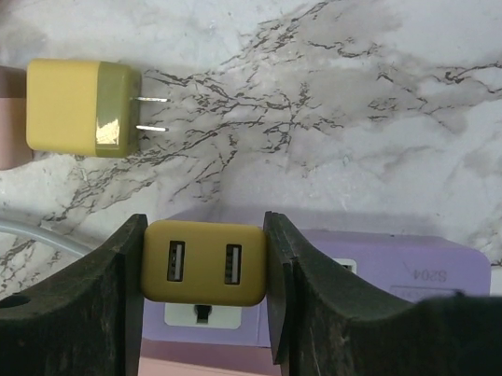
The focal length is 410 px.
Which way the plug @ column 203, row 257 moves to reach the yellow adapter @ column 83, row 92, left or right in the image: left.
Toward the plug, the yellow adapter must move in the image in this vertical direction: down.
Toward the yellow adapter, the purple power strip must move in the image in this vertical direction: up.
If the plug were picked up and set down at the purple power strip, it would have traveled across the image to the right.
Pushing the plug to the purple power strip moves it, in depth from the camera, farther
